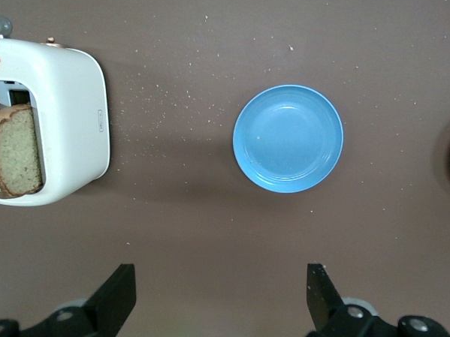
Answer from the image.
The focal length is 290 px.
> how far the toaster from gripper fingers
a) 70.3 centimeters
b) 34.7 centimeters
b
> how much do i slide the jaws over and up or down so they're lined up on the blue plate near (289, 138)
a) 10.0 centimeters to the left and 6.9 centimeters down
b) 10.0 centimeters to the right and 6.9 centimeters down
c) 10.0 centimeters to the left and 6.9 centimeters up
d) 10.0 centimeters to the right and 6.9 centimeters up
d
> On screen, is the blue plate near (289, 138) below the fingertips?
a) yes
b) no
b
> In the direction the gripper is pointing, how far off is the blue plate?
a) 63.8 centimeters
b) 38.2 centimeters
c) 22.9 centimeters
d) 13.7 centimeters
b
